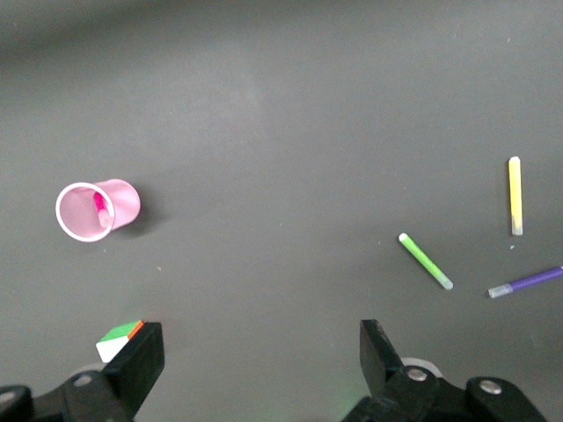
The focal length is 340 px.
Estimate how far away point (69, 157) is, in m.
0.594
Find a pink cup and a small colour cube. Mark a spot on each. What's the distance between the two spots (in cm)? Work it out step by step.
Pink cup: pixel (75, 208), depth ≈ 53.6 cm
Small colour cube: pixel (118, 338), depth ≈ 59.4 cm
Difference across the image ≈ 22.9 cm
Depth difference = 59.4 - 53.6 = 5.8 cm
Distance = √(difference across the image² + depth difference²) = √(22.9² + 5.8²) = 23.6 cm
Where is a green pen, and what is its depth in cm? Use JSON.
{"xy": [407, 242], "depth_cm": 58.4}
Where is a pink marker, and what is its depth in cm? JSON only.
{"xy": [106, 220], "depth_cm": 55.9}
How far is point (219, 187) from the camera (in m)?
0.593
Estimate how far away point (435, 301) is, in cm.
61.3
